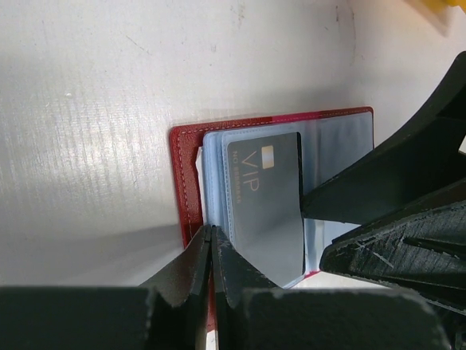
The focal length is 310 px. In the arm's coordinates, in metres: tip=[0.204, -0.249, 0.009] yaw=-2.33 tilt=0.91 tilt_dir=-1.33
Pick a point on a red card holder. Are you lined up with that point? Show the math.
Red card holder: pixel (187, 137)
Going straight down, the gripper lands at: (204, 230)
Gap right in the image ≈ -0.009 m
Gap up in the image ≈ 0.044 m
Image right, in the arm's axes = (cos(yaw), sin(yaw)) = (cos(-2.33), sin(-2.33)) = (-0.688, -0.725)
Image up, in the arm's axes = (-sin(yaw), cos(yaw)) = (0.725, -0.688)
Move = gap right × image right + gap up × image up = -0.009 × (-0.688, -0.725) + 0.044 × (0.725, -0.688) = (0.038, -0.024) m
New position = tip + move = (0.204, -0.249) + (0.038, -0.024) = (0.242, -0.273) m
Distance to move = √(0.038² + (-0.024)²) = 0.045 m
Lined up (within 0.02 m)? 0.045 ≥ 0.02, so no
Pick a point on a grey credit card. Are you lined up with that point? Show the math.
Grey credit card: pixel (264, 165)
Going straight down, the gripper lands at: (204, 230)
Gap right in the image ≈ 0.033 m
Gap up in the image ≈ 0.030 m
Image right, in the arm's axes = (cos(yaw), sin(yaw)) = (cos(-2.33), sin(-2.33)) = (-0.688, -0.725)
Image up, in the arm's axes = (-sin(yaw), cos(yaw)) = (0.725, -0.688)
Move = gap right × image right + gap up × image up = 0.033 × (-0.688, -0.725) + 0.030 × (0.725, -0.688) = (-0.001, -0.045) m
New position = tip + move = (0.204, -0.249) + (-0.001, -0.045) = (0.203, -0.294) m
Distance to move = √((-0.001)² + (-0.045)²) = 0.045 m
Lined up (within 0.02 m)? 0.045 ≥ 0.02, so no
